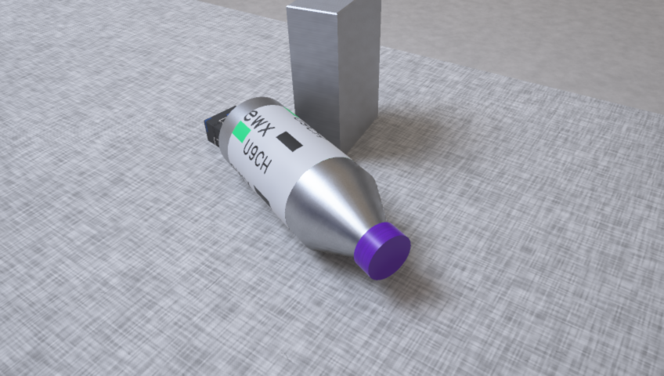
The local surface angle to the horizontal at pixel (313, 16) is 90 deg.
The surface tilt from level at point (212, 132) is 90 deg.
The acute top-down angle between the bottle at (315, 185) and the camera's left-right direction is 55 deg.
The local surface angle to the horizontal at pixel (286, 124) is 8 deg.
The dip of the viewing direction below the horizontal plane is 39 deg.
